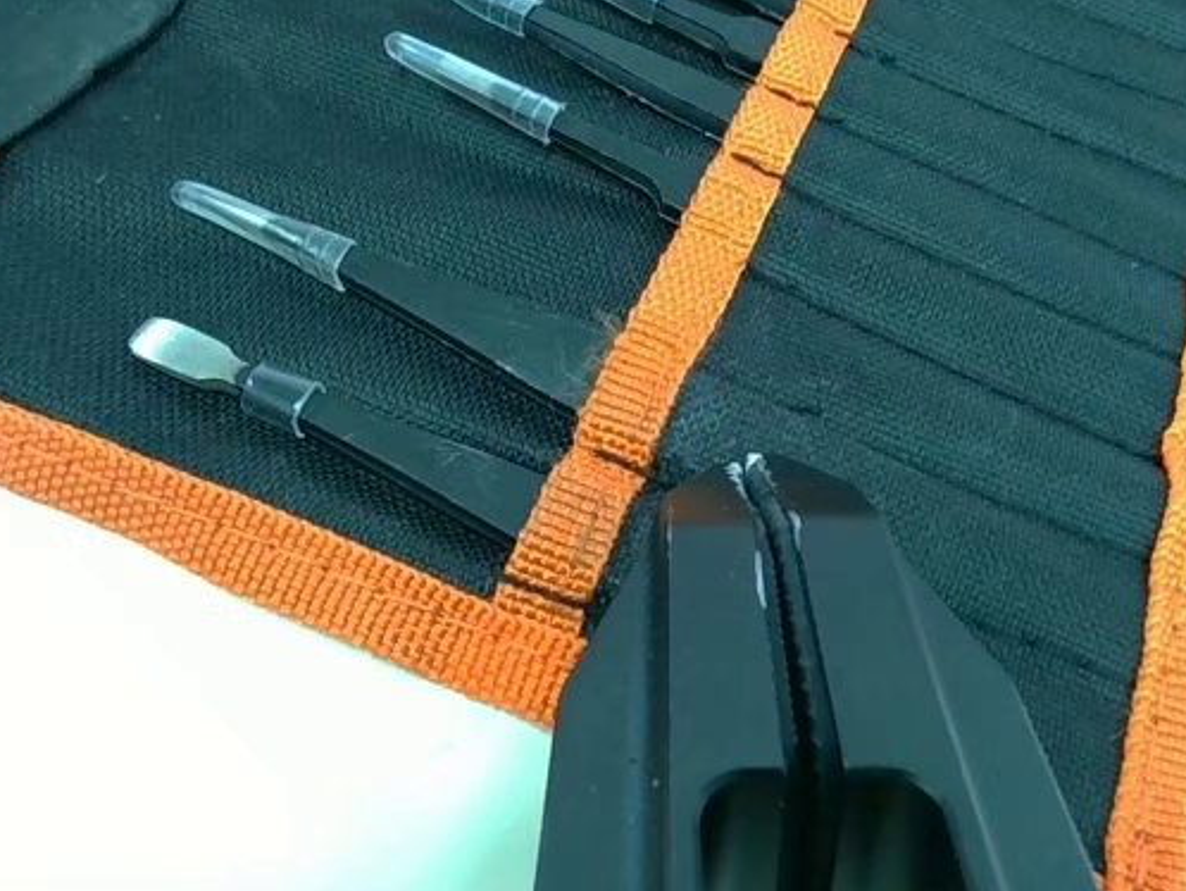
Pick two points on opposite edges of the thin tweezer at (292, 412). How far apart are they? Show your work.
Physical size ≈ 5.2 cm
Opposite edges: (128, 343), (528, 512)
Size in pixels = √((528 − 128)² + (512 − 343)²) = 434 px
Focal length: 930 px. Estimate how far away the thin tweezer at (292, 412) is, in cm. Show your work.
Depth = focal length × physical size ÷ size in pixels = 930 × 5.2 ÷ 434 = 11.1 cm
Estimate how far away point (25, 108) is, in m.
0.123
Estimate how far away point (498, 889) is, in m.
0.087
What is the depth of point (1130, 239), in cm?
12.7
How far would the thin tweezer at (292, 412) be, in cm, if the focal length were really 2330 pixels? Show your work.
Depth = focal length × physical size ÷ size in pixels = 2330 × 5.2 ÷ 434 = 27.9 cm
